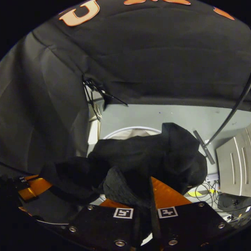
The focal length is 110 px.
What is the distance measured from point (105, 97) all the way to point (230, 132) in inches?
52.33

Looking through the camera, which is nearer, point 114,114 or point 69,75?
point 69,75

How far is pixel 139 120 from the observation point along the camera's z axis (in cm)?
105.3

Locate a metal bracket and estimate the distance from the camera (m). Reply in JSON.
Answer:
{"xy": [204, 146], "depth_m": 0.713}

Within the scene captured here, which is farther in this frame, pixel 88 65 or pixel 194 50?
pixel 88 65

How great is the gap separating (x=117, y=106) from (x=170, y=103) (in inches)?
22.98

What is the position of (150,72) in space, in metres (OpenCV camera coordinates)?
(0.176, -0.475, 0.758)

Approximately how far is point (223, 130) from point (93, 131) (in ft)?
4.116

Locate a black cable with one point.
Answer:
(247, 88)

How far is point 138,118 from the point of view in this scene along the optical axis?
3.515 ft

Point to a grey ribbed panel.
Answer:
[244, 163]

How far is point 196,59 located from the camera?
51.1 centimetres

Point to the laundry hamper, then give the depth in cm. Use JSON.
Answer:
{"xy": [126, 130], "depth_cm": 47.0}

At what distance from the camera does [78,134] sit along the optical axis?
39.01 inches

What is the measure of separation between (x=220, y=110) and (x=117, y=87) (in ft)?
3.456

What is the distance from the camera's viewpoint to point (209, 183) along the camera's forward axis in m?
0.532

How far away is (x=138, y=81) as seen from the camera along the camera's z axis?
893 millimetres

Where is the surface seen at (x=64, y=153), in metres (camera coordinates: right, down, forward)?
(-0.532, 0.261, 0.827)

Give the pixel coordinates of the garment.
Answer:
(158, 156)

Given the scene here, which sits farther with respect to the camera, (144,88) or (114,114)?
(114,114)

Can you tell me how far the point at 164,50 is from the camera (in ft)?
1.764

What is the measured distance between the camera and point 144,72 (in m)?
0.776
